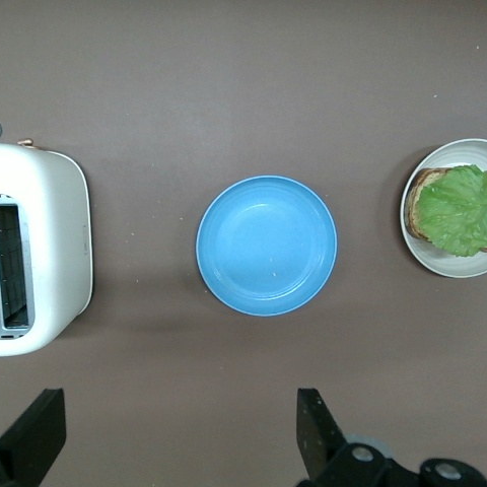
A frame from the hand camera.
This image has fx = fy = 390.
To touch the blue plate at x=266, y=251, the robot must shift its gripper 4 in right, 1 in up and 16 in forward.
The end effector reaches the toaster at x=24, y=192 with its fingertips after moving 7 in left, 4 in up and 9 in forward.
